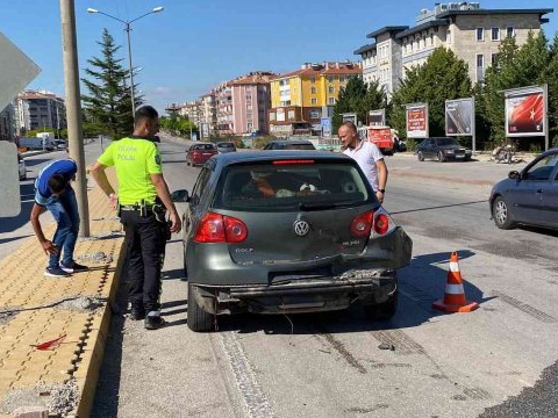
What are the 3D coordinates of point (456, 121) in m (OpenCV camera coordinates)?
(11.68, -5.78, 46.18)

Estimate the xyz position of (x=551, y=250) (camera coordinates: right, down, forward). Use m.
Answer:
(3.93, 0.59, 10.04)

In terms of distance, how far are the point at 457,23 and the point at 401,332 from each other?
249ft

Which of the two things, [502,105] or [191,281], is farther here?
[502,105]

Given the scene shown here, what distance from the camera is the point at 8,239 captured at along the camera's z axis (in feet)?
45.1

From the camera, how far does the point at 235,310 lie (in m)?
5.69

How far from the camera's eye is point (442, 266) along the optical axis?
29.6ft

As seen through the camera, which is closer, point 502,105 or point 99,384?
point 99,384

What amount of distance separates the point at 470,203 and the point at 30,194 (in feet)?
52.6

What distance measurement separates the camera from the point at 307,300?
18.3 ft

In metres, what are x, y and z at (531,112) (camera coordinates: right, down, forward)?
(13.44, -5.16, 37.18)

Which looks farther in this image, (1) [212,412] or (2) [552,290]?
(2) [552,290]

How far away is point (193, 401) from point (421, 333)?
226cm

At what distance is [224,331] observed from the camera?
6191 millimetres

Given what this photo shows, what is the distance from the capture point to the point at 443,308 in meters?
6.64

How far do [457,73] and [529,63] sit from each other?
43.1 ft

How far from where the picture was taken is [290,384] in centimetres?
478

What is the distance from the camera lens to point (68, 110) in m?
11.0

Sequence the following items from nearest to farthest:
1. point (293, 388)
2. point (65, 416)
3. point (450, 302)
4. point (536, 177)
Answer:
point (65, 416) < point (293, 388) < point (450, 302) < point (536, 177)

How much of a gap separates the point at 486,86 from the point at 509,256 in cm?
4293

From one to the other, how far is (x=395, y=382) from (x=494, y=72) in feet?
154

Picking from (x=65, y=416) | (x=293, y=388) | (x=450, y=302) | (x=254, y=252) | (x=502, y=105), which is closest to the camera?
(x=65, y=416)

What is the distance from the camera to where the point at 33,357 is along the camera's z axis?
16.5 ft
